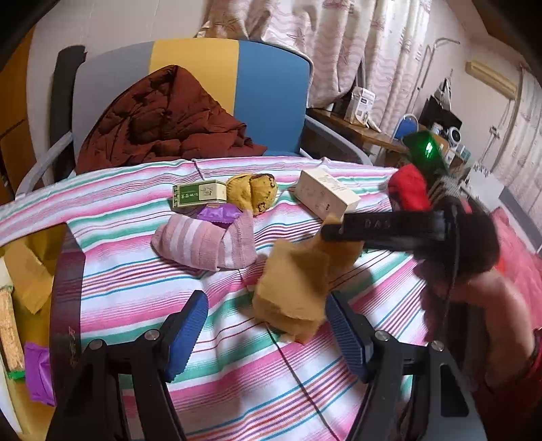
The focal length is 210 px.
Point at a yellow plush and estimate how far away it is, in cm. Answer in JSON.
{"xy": [252, 195], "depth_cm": 27.2}
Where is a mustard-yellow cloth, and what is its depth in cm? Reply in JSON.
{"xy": [291, 288], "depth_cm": 16.7}
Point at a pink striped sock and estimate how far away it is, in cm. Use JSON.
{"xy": [207, 244], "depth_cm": 18.9}
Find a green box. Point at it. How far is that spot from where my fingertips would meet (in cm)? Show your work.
Where the fingertips would meet: at (266, 291), depth ≈ 13.1 cm
Green box: at (200, 195), depth ≈ 25.2 cm
Ahead = object depth - fingertip depth = 25.2 - 13.1 = 12.1 cm
Right of the fingertips ≈ -8.4 cm
Down from the fingertips ≈ -8.7 cm
Total distance = √(ahead² + right² + down²) = √(12.1² + (-8.4)² + (-8.7)²) = 17.1 cm
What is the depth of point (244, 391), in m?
0.135
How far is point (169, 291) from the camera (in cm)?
18.6
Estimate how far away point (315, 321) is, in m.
0.151
